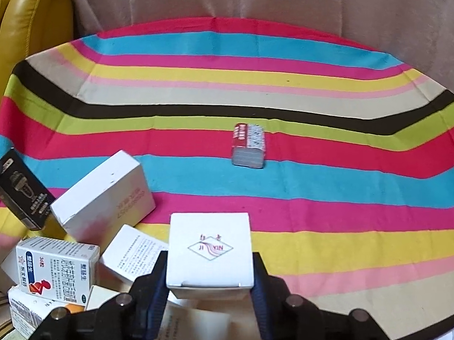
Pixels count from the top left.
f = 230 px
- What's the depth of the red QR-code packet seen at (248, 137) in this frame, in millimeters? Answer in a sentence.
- From the viewpoint of this photo, the red QR-code packet seen at (248, 137) is 266 millimeters away.
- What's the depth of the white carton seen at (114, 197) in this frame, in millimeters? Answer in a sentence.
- From the viewpoint of this photo, the white carton seen at (114, 197) is 183 millimeters away.
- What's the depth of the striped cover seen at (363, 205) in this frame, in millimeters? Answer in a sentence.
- From the viewpoint of this photo, the striped cover seen at (363, 205) is 231 millimeters away.
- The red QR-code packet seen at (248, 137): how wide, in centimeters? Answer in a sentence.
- The red QR-code packet seen at (248, 137) has a width of 3.8 centimeters.
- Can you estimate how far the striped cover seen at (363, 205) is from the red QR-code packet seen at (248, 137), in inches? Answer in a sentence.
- The distance from the red QR-code packet seen at (248, 137) to the striped cover seen at (363, 205) is 6.6 inches.
